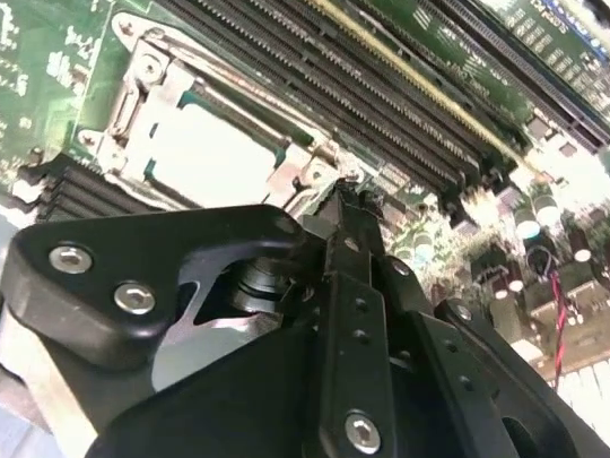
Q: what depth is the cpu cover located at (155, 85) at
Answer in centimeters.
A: 16 cm.
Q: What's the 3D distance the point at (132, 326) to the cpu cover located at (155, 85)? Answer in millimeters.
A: 116 mm.
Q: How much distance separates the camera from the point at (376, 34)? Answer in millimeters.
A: 137 mm.
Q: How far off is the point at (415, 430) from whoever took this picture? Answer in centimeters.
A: 7 cm.
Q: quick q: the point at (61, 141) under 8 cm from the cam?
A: No.
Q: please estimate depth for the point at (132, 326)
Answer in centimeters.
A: 7 cm.
